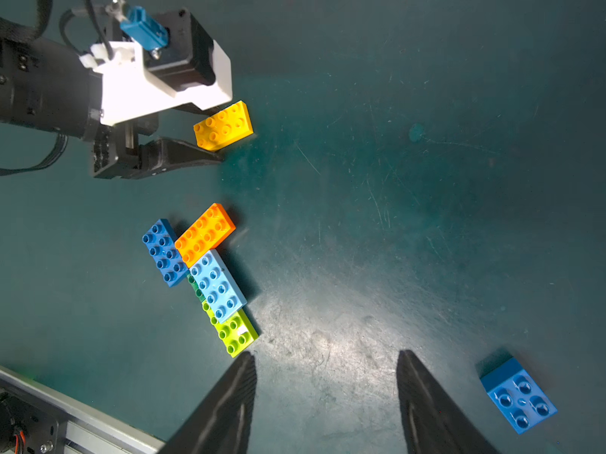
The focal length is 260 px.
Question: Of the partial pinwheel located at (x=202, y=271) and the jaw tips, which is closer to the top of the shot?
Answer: the partial pinwheel located at (x=202, y=271)

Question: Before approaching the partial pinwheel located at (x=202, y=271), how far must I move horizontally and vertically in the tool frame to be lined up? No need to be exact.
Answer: 12 cm left, then 7 cm down

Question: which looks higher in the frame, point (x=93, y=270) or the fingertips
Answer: point (x=93, y=270)

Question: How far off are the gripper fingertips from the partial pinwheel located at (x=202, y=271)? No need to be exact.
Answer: 21 cm

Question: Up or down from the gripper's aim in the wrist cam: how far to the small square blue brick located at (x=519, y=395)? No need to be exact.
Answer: 10 cm down

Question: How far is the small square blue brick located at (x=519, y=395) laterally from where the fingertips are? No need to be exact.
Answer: 15 cm right

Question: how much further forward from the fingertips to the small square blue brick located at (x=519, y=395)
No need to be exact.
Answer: 6 cm

